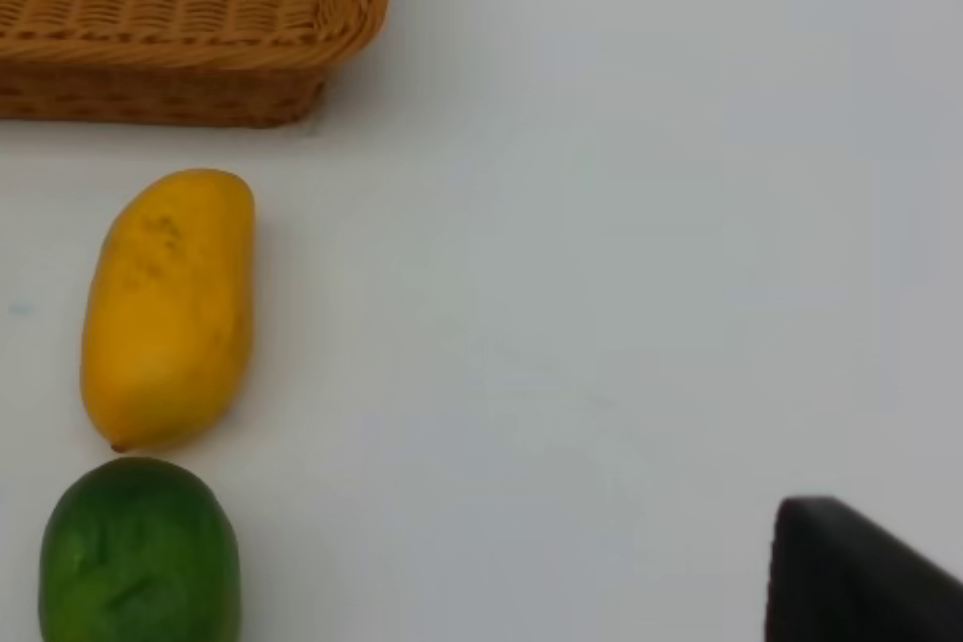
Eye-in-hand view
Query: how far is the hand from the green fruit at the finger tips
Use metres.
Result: about 0.220 meters
